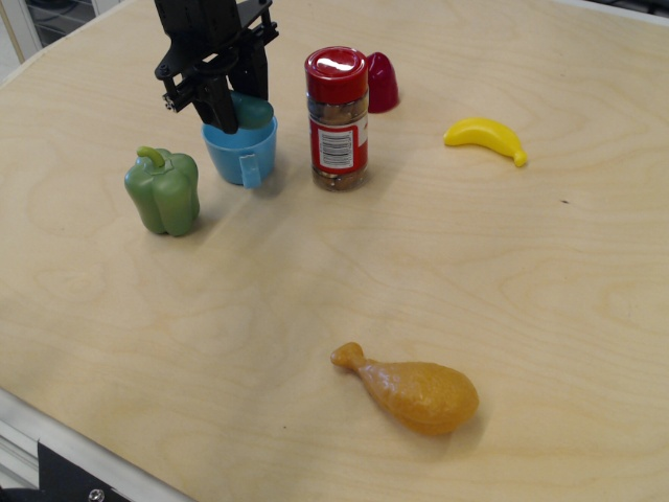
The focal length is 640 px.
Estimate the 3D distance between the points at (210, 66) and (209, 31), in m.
0.032
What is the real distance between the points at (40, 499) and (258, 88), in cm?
29.5
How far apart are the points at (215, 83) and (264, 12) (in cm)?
6.8
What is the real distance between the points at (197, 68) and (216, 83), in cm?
1.5
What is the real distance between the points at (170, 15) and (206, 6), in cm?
3.5
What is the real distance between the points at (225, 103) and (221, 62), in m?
0.026
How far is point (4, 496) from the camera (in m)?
0.251
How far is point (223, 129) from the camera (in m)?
0.436
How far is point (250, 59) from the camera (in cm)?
42.8
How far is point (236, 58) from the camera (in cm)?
42.6
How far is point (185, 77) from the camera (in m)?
0.410
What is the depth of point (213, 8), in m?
0.381
